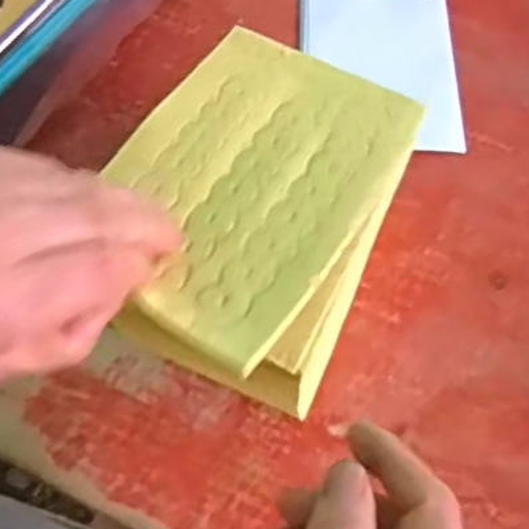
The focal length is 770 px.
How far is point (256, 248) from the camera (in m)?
0.34
